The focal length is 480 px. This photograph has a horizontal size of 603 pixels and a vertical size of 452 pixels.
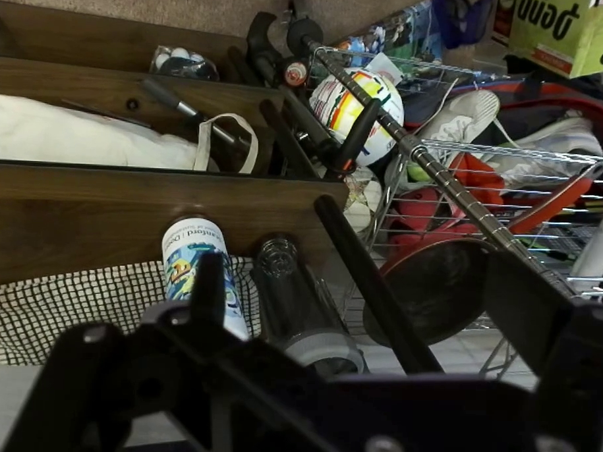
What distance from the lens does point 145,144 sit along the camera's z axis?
2.407 ft

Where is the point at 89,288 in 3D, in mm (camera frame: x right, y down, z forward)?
(-264, 78, 585)

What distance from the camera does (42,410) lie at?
0.272ft

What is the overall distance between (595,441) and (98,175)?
1.726 ft

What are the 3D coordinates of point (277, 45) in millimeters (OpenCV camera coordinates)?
(-61, -456, 1218)

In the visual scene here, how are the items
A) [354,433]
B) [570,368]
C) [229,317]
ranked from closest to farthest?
1. [354,433]
2. [570,368]
3. [229,317]

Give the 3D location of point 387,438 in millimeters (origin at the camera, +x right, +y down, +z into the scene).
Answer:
(13, 31, 72)

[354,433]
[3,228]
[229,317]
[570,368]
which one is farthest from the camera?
[3,228]

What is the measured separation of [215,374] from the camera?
91mm

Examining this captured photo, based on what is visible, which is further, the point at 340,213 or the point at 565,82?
the point at 565,82

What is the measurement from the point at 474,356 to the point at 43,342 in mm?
766

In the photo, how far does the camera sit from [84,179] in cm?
51.6

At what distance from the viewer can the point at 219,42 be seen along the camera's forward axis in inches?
45.82

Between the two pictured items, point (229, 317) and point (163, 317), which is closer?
point (163, 317)

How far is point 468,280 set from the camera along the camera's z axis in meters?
0.854

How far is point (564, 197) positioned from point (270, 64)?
0.689 meters

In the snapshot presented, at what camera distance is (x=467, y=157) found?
41.83 inches

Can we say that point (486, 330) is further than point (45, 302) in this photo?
Yes

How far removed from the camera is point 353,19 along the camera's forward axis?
4.082 feet

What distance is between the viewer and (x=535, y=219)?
0.741 meters

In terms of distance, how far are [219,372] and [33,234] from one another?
53.0cm

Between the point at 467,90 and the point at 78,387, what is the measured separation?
3.897 feet

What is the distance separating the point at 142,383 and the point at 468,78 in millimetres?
1200
